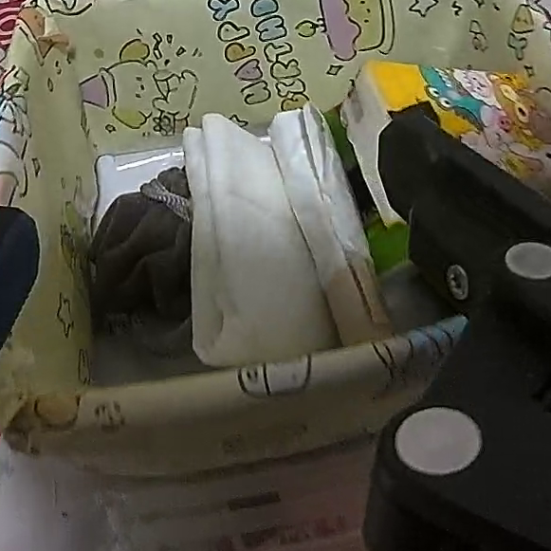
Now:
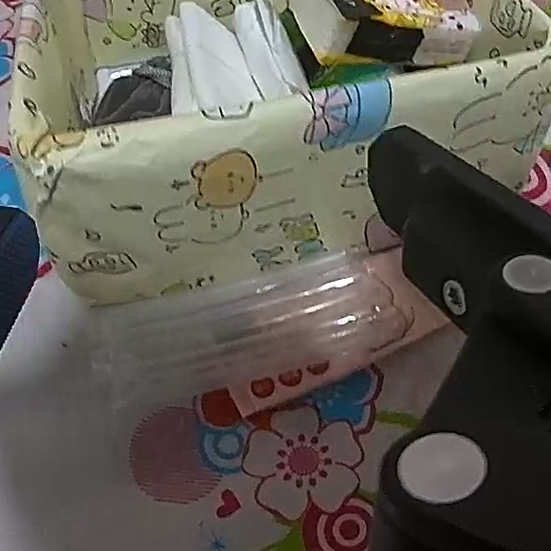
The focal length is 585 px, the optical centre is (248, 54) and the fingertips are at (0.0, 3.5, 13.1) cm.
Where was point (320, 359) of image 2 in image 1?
out of view
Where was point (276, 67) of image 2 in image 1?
[327, 217]
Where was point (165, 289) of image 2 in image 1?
[182, 471]
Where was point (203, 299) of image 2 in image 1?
[224, 485]
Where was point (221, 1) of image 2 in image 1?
[254, 87]
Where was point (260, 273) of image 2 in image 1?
[291, 462]
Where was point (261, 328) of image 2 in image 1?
[287, 523]
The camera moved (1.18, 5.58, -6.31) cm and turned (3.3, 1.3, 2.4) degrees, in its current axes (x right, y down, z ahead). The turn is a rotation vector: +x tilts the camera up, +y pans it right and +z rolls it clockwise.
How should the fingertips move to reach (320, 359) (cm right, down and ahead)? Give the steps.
Match in image 1: out of view, so can't triangulate
Depth ≈ 18.9 cm
Right of the camera ≈ 2.6 cm
Down from the camera ≈ 11.0 cm
From the fingertips = (right, down, depth) - fingertips = (2.6, 11.0, 18.9) - (0.0, 3.5, 13.1) = (2.6, 7.5, 5.8) cm
Between the fingers? no
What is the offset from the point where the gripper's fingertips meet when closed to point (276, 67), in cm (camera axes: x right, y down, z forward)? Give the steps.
Match in image 1: (327, 217)
Lens distortion: small
Corrected for the turn = (327, 217) rotated by (-3.3, -1.3, -2.4) degrees = (322, 250)
Parallax in y = 250 - 67 = 183 px
Pixels from centre = 250 - 54 = 196 px
Depth = (focal length × move down - pixels from centre × move ahead) / parallax = (585 × 5.58 - 196 × (-6.31)) / 183 = (3264.3 - (-1236.76)) / 183 = 4501.06 / 183 = 24.6 cm
Right of the camera = (x - centre x) × depth / focal length = (276 - 248) × 24.6 / 585 = 1.2 cm
Down from the camera = (y - centre y) × depth / focal length = (67 - 54) × 24.6 / 585 = 0.5 cm
From the fingertips = (right, down, depth) - fingertips = (1.2, 0.5, 24.6) - (0.0, 3.5, 13.1) = (1.2, -3.0, 11.5) cm
Between the fingers? no
